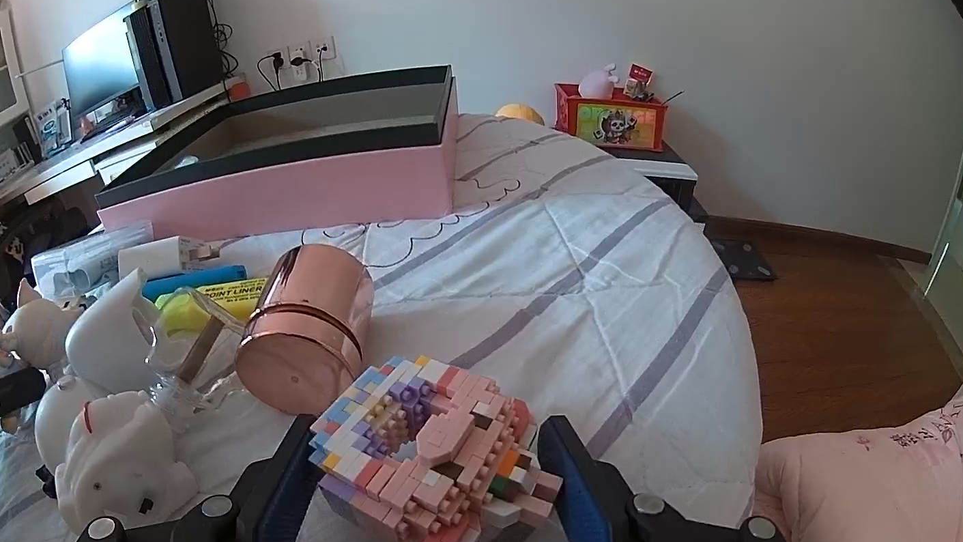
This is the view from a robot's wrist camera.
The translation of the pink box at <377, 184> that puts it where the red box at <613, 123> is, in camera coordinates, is 58 cm to the right, 50 cm up and 83 cm forward.
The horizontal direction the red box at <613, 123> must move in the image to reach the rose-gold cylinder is left.
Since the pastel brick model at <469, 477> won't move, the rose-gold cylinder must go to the right in the image to meet it.
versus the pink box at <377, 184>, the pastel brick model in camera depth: closer
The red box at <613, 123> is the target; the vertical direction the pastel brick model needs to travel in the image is up.
